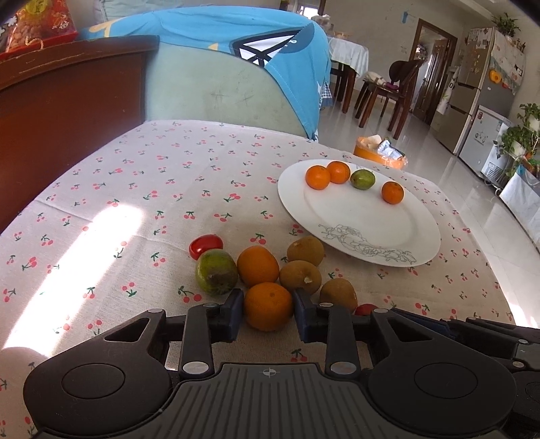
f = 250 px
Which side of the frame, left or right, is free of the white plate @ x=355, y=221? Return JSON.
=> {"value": "left"}
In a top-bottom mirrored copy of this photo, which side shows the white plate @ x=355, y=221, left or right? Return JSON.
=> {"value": "right"}
